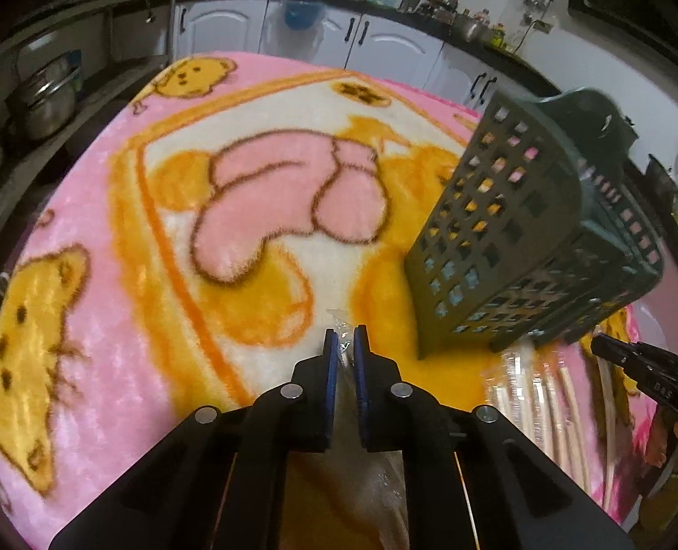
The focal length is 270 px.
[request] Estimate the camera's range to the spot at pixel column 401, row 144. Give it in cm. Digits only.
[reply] 26.7
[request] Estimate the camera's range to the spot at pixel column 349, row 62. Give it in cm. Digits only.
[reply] 99.1
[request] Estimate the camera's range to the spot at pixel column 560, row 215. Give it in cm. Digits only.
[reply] 6.2
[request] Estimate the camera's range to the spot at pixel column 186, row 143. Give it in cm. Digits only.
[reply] 19.2
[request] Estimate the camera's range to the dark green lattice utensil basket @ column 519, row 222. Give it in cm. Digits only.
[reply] 8.1
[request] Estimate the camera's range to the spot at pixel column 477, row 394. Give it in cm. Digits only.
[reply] 13.6
